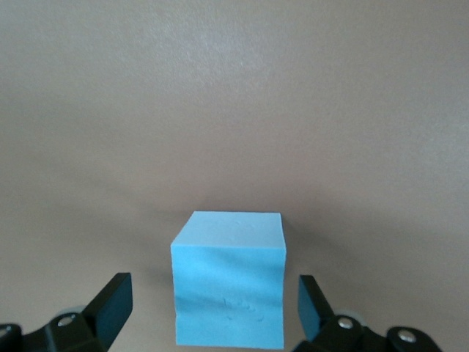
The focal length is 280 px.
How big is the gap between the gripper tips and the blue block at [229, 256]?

I estimate 3 cm.

